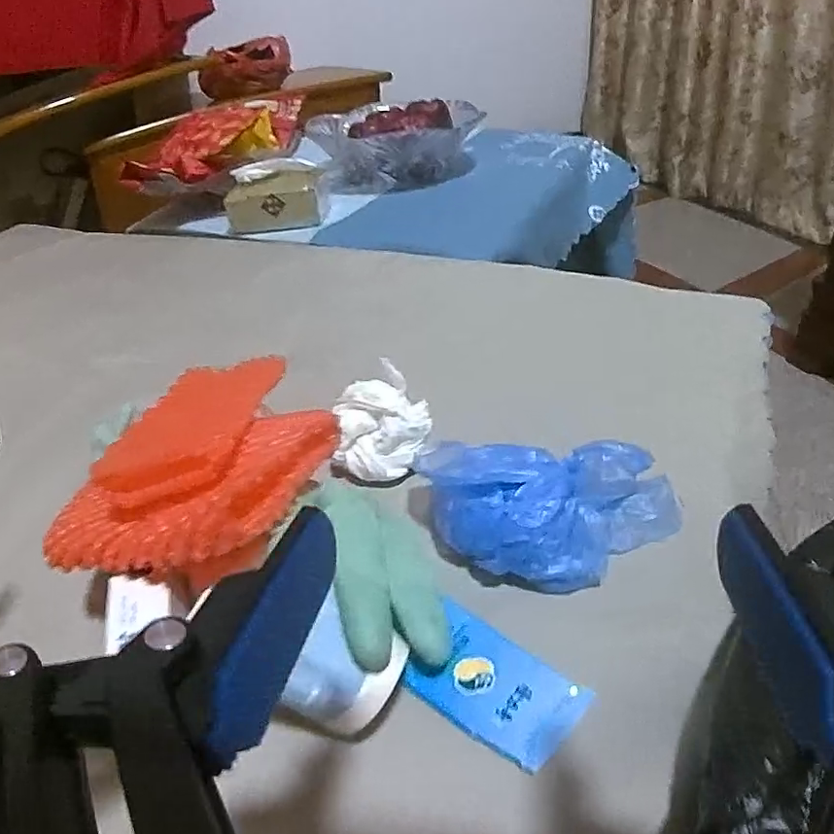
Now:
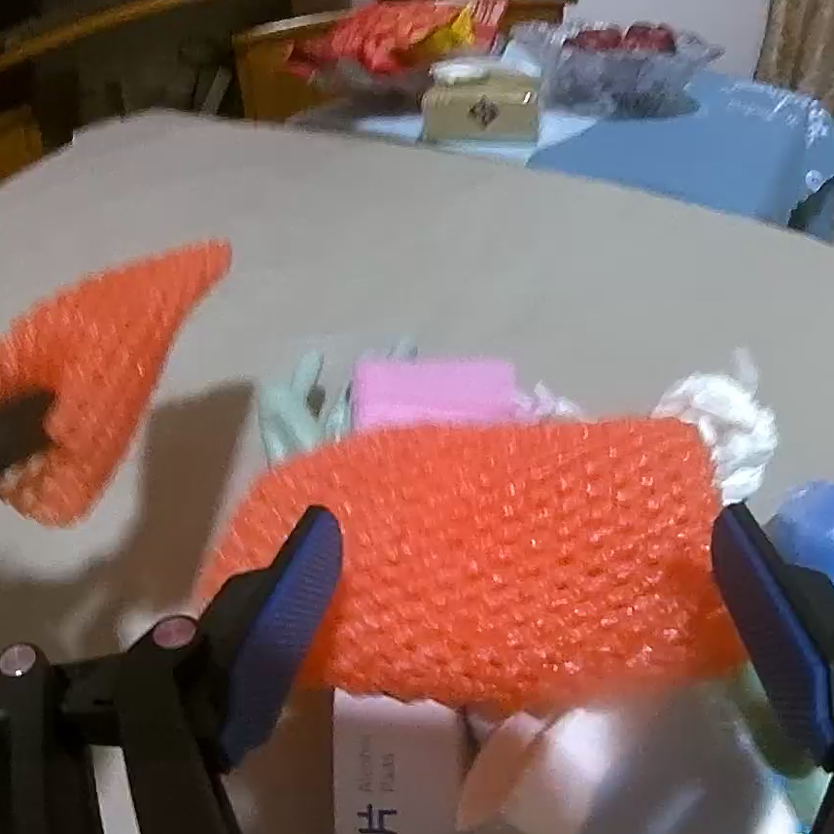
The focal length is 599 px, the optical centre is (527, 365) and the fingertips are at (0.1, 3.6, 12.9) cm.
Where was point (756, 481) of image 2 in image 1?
[418, 453]
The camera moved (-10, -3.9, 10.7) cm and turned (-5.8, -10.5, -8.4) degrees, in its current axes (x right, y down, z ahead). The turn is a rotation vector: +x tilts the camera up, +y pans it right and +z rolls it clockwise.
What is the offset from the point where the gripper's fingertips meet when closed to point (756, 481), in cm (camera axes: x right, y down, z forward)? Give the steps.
Same point in image 1: (418, 453)
Lens distortion: too large to triangulate
Depth ≈ 23.5 cm
Right of the camera ≈ 9.6 cm
Down from the camera ≈ 4.9 cm
Offset = (right, down, depth) − fingertips = (9.6, 4.9, 23.5) − (0.1, 3.6, 12.9) = (9.5, 1.3, 10.6) cm
Between the fingers? no
